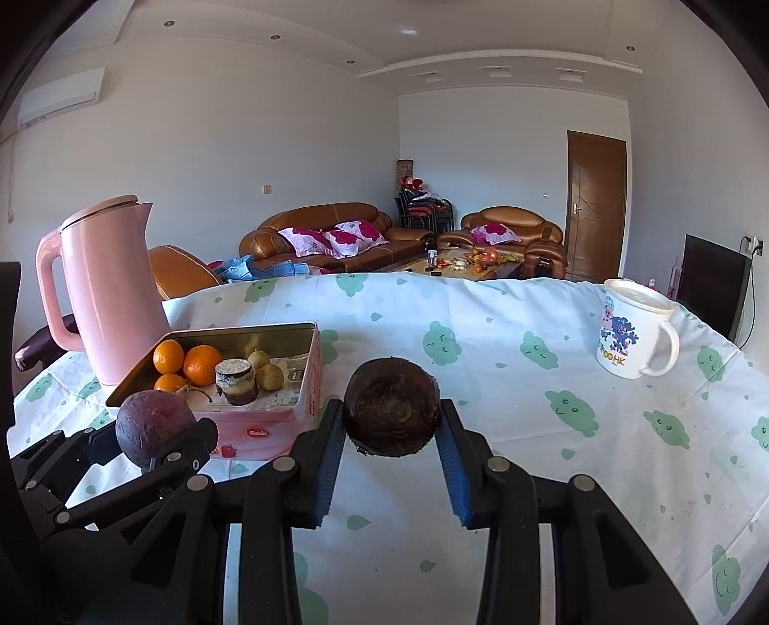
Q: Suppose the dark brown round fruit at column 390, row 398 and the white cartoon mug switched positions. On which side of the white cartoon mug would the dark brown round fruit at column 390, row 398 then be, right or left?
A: right
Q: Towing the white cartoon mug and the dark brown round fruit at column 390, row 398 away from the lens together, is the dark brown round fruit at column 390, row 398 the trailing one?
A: yes
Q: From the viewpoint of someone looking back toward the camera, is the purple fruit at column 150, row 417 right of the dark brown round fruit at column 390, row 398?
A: yes
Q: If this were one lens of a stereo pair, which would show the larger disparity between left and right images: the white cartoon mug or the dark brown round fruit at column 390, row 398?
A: the dark brown round fruit
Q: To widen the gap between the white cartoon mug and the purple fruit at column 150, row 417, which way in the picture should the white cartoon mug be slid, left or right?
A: right
